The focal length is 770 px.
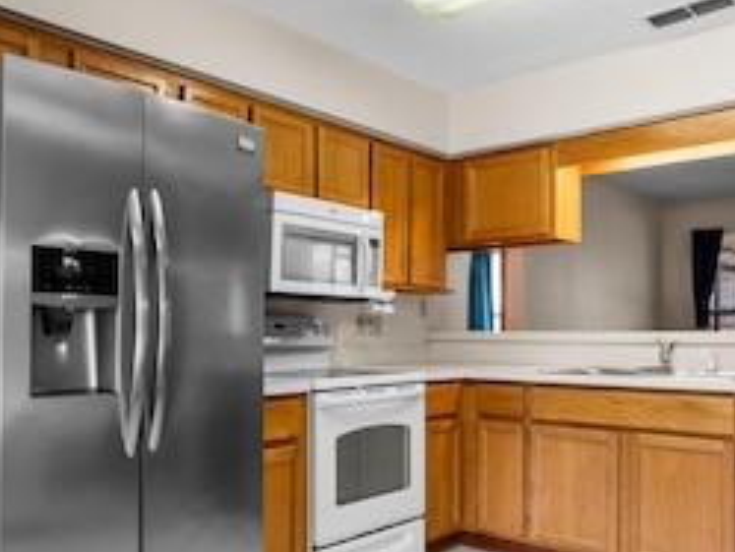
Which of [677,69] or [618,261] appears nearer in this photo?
[677,69]

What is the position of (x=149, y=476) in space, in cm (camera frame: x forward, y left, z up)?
(221, 66, -60)

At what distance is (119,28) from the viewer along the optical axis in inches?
117

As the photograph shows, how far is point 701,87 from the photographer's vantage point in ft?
13.0

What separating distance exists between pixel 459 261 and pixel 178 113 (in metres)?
3.13

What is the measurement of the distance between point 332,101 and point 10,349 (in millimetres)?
2435

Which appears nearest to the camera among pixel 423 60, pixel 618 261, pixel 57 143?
pixel 57 143

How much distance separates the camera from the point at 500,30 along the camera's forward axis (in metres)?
3.88

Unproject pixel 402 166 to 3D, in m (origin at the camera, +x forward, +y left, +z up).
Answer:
(4.52, -0.17, 0.61)

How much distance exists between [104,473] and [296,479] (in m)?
1.15

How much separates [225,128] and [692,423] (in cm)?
239

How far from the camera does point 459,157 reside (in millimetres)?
4873

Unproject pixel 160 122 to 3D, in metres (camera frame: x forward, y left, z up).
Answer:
(2.32, 0.64, 0.46)

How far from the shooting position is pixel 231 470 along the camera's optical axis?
2479mm

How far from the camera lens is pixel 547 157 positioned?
4.49 metres

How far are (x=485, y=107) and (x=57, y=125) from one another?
10.2ft

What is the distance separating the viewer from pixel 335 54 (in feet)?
13.3

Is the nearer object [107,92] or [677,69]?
[107,92]

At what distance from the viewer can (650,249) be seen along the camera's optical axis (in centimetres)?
826

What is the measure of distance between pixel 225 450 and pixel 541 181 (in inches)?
106

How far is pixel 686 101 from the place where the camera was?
4.01 metres

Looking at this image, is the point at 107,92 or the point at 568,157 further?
the point at 568,157

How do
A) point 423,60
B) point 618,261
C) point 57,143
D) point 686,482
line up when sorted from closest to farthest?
point 57,143 < point 686,482 < point 423,60 < point 618,261
